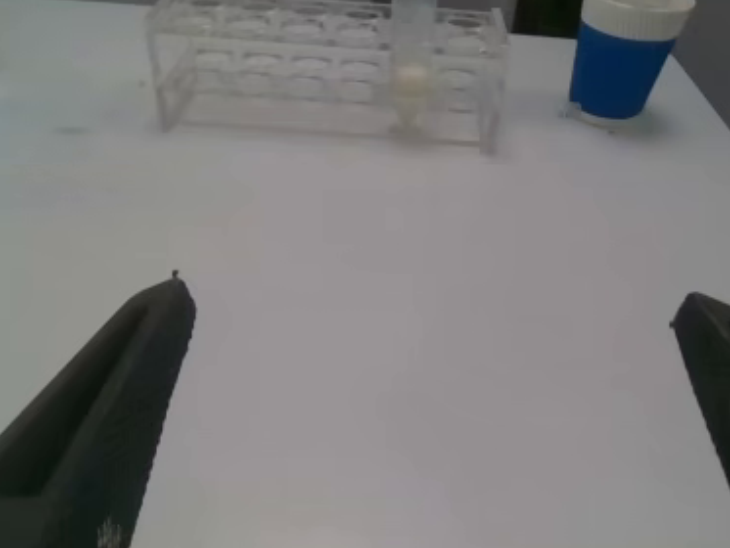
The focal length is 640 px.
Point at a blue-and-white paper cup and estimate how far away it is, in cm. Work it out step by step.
Location: (635, 16)
Edges: (578, 45), (666, 58)
Span in the image = sqrt((666 - 578)**2 + (58 - 45)**2) = 89 px
Real span ~ 6.2 cm
Distance from the camera = focal length * real span / span in the image = 640 * 6.2 / 89 = 44.6 cm
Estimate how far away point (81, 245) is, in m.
0.352
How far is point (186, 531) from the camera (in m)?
0.236
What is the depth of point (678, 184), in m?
0.432
